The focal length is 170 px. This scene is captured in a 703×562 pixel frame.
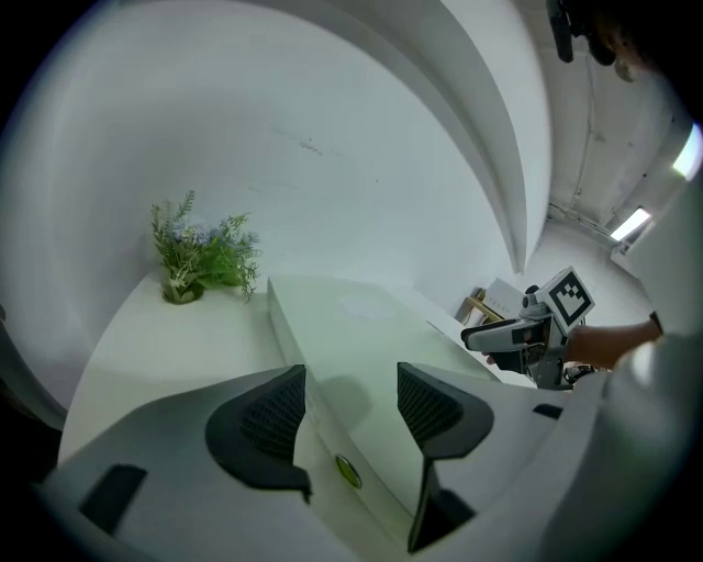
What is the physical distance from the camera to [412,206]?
47.1 cm

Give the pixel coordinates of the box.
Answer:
(363, 330)

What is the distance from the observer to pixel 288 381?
74 mm

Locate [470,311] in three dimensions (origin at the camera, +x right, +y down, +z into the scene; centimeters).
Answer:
(127.6, 32.3, 153.7)

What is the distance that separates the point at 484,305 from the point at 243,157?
1.636 meters

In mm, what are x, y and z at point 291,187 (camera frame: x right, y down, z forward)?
(-118, -186, 291)

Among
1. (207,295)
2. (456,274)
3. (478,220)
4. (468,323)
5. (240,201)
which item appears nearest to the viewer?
(207,295)

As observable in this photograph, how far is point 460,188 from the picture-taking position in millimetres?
549

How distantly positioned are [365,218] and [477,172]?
25.44 inches

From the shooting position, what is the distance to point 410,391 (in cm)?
7.9

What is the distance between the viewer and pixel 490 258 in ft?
3.833

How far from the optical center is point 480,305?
3.672 feet

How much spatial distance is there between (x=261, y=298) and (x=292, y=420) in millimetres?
245

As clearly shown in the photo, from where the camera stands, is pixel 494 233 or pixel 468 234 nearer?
pixel 468 234

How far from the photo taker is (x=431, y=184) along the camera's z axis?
46.7cm

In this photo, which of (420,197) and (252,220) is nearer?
(252,220)

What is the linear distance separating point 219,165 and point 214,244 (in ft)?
0.488

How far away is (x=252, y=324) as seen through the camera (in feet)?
0.711
